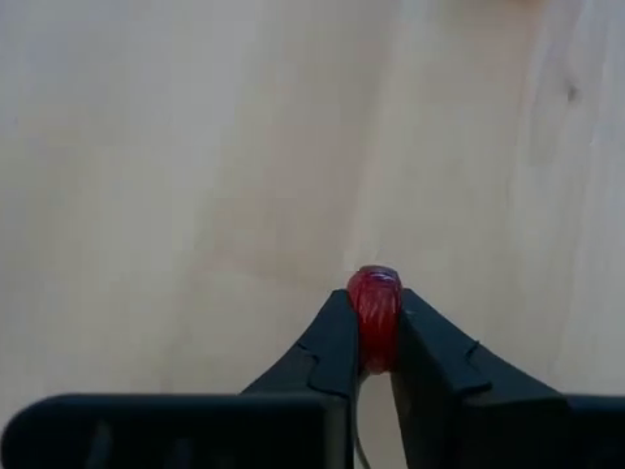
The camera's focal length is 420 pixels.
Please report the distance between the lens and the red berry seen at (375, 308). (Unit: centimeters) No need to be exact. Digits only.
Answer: 9
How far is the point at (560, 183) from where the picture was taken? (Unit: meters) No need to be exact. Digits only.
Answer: 0.15
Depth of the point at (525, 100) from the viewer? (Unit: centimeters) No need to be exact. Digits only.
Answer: 16
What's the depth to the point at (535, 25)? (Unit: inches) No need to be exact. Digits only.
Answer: 7
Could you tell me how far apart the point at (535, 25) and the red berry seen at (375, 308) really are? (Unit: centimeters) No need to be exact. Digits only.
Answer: 15
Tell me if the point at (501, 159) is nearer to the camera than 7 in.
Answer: Yep.
